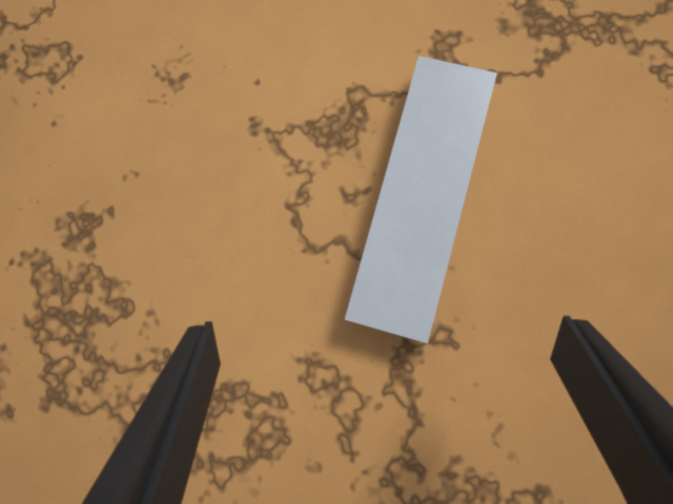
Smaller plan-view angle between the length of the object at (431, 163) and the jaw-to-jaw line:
73 deg
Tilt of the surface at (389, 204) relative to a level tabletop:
0 deg
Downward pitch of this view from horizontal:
81 deg
